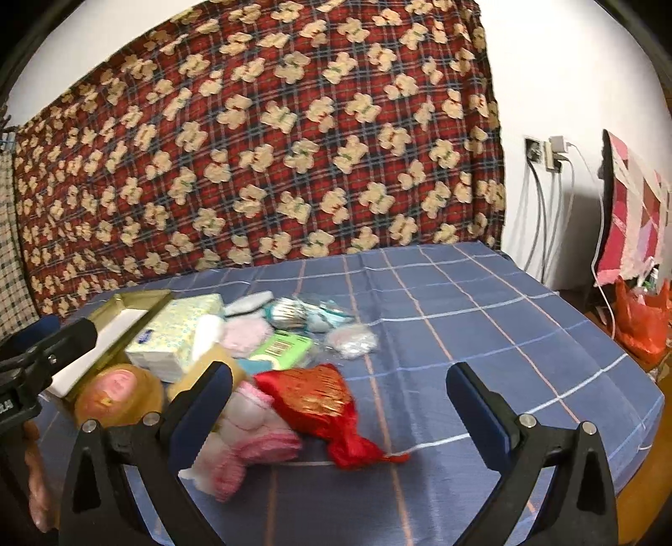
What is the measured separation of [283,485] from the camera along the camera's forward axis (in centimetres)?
14.8

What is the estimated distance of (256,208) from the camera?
1.746 ft

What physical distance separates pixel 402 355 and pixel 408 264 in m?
0.269

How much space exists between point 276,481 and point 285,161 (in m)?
0.541

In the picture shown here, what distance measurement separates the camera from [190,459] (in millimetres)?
60

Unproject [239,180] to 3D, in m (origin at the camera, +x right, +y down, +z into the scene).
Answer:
(-0.215, -0.236, 0.494)

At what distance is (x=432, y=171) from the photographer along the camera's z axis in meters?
0.527

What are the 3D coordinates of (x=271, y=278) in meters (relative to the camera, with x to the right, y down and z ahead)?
(-0.134, -0.021, 0.506)

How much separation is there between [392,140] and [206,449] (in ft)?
1.961

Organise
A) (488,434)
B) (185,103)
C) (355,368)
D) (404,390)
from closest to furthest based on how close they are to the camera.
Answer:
1. (488,434)
2. (404,390)
3. (355,368)
4. (185,103)

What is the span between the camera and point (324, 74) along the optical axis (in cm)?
41.1

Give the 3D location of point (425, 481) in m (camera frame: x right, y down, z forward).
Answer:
(0.062, 0.138, 0.140)

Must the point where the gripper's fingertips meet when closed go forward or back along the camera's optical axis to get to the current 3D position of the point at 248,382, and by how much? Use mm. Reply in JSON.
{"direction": "forward", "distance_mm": 55}

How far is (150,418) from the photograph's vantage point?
0.194ft

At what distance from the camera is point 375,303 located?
37.9cm

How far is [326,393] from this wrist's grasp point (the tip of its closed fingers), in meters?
0.077

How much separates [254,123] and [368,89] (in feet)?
0.847

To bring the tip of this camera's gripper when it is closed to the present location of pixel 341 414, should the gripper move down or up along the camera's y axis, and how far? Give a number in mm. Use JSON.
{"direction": "down", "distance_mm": 58}

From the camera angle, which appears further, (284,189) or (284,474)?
(284,189)

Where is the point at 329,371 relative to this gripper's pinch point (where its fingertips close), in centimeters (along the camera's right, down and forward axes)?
(-1.0, 3.9, 10.0)

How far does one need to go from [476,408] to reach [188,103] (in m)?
0.673

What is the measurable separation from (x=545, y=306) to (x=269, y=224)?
567 mm

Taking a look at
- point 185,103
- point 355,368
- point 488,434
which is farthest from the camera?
point 185,103

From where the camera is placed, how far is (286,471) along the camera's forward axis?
160 millimetres

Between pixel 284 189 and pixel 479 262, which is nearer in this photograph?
pixel 479 262

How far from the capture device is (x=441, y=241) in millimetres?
604

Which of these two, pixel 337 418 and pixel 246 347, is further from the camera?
pixel 246 347
